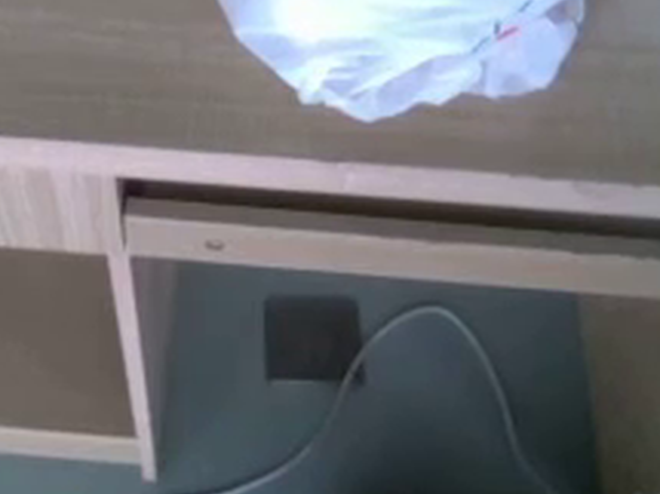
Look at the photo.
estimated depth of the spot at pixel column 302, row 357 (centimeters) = 120.4
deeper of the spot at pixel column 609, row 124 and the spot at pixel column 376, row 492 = spot at pixel column 376, row 492
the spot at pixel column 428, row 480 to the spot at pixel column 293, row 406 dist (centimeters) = 16.4
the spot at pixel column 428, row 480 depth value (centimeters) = 115.3
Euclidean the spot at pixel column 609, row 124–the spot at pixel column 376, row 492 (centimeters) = 68.3
